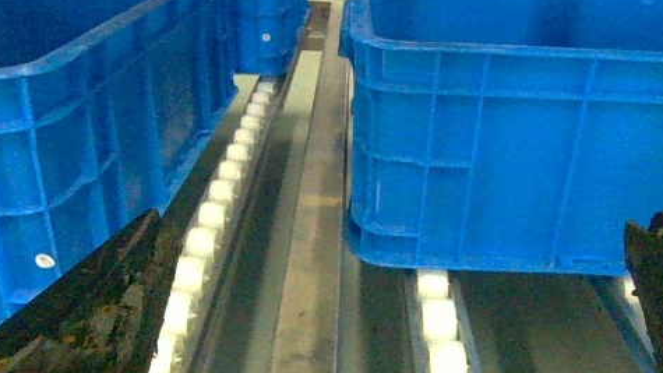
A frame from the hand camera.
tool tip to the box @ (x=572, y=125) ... 266 millimeters
